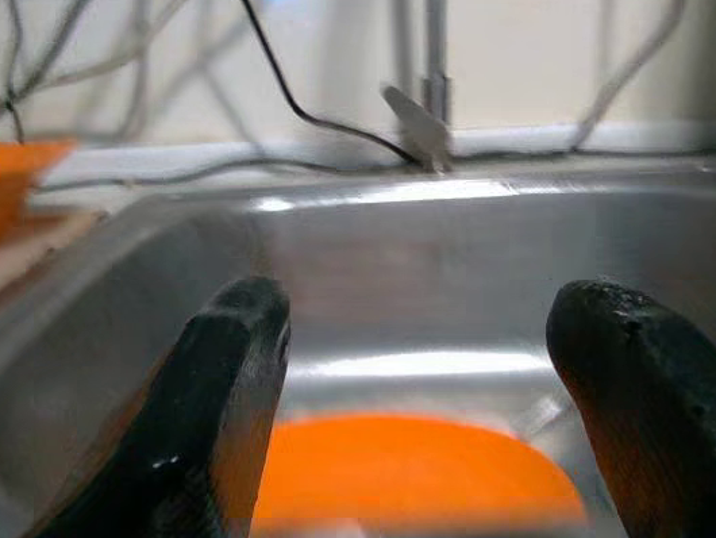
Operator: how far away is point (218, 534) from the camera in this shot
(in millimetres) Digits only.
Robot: 63
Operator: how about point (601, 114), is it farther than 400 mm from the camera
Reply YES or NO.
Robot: YES.
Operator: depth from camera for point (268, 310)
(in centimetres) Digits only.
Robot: 8.5
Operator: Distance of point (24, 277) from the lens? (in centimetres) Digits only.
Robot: 31.1
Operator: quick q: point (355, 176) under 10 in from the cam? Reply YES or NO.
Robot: NO.
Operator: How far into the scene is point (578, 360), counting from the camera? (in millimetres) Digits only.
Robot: 90
